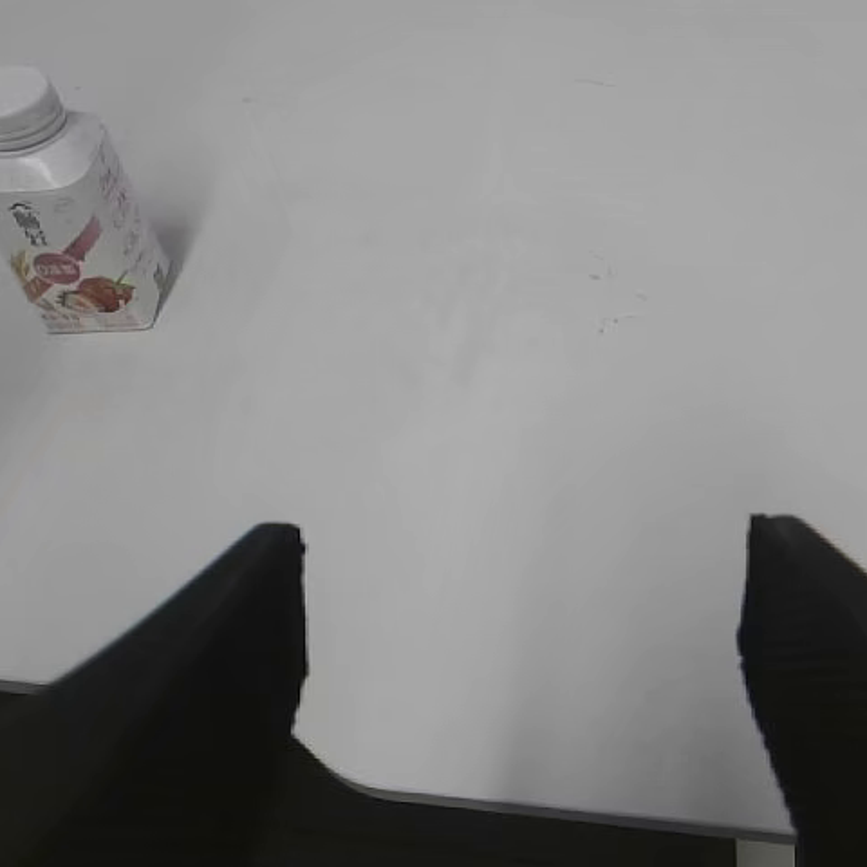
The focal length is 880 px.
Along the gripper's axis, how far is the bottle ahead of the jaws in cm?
27.6
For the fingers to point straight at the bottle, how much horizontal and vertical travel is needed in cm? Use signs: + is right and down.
[-19.1, -0.1]
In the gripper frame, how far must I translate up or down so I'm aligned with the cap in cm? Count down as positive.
-3.2
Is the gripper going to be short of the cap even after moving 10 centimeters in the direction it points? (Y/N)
Y
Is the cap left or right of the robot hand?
left
